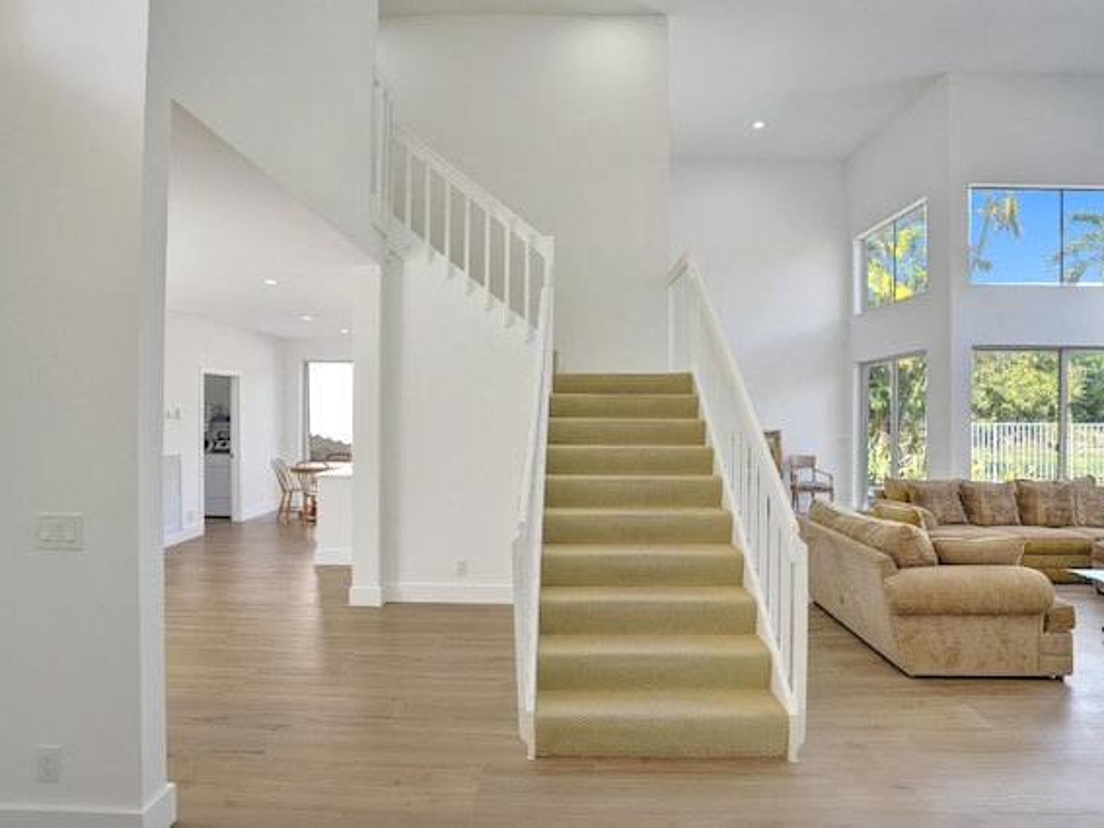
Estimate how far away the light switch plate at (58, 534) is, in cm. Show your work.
Edges: (34, 531), (82, 531)
Real span ≈ 16.0 cm
Span in pixels = 82 - 34 = 48 px
Focal length ≈ 680 px
Depth = focal length * real span / span in pixels = 680 * 16.0 / 48 = 226.7 cm
